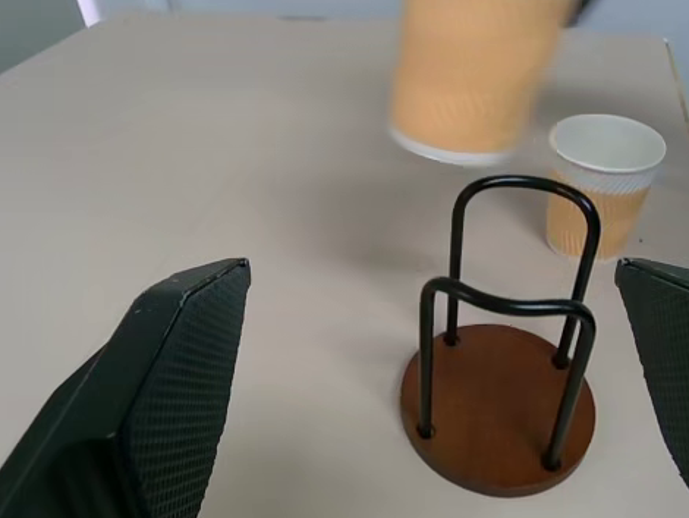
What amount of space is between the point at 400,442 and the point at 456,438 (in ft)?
0.096

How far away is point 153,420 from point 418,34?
0.208 metres

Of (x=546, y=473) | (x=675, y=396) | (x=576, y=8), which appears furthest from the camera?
(x=546, y=473)

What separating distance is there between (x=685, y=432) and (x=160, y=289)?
0.076m

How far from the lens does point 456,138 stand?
0.817ft

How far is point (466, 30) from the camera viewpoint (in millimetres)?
219

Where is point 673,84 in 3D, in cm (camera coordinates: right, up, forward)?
(31.7, 16.8, 53.3)

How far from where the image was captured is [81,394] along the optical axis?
0.213 feet

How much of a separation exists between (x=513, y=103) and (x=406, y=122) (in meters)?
0.048

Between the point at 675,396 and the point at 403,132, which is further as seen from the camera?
the point at 403,132

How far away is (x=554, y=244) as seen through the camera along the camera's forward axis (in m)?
0.391

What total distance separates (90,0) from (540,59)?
0.924 meters

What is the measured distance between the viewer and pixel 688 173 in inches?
17.40

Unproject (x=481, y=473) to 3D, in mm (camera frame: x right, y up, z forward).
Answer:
(66, -103, 279)

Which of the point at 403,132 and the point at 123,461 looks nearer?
the point at 123,461

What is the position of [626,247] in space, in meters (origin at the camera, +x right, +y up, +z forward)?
(0.196, 0.008, 0.391)

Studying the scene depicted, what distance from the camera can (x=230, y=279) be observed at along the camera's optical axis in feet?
0.314

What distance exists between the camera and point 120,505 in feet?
0.209

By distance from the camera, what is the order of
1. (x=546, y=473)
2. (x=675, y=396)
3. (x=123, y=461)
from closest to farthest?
(x=123, y=461) → (x=675, y=396) → (x=546, y=473)

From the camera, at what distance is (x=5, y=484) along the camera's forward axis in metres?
0.058

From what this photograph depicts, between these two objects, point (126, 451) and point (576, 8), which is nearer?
point (126, 451)

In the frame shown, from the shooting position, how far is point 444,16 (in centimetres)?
22.1
